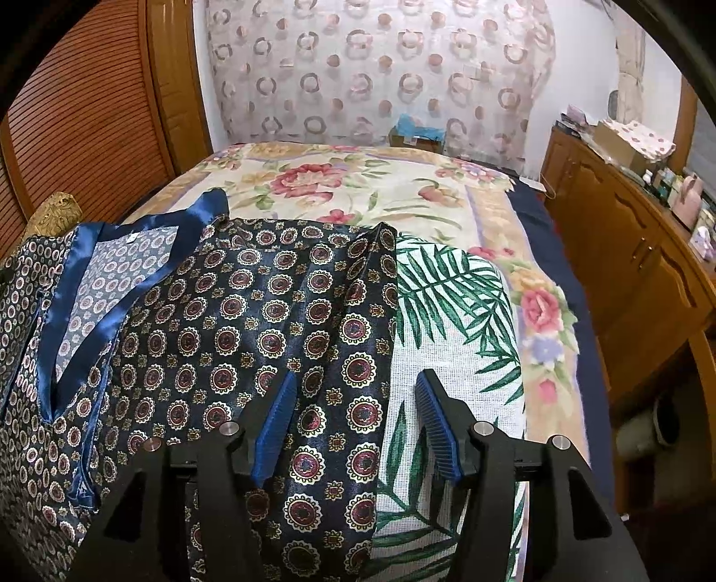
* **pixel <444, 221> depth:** 0.720 m
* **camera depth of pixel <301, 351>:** 0.130 m
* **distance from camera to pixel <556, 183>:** 1.233 m
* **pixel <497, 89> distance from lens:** 1.102 m
